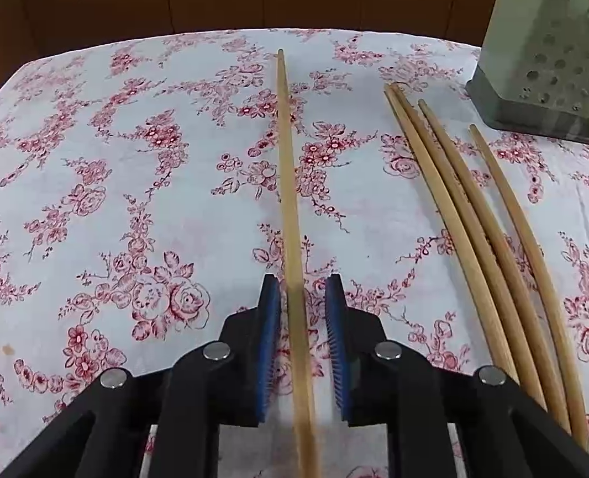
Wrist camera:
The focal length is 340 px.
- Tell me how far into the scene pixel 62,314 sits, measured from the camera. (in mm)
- about 122 millimeters
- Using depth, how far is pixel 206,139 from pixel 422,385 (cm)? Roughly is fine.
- about 16 centimeters
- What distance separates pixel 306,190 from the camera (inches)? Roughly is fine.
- about 6 inches
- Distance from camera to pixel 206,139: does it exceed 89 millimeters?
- yes
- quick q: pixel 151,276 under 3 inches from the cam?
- no
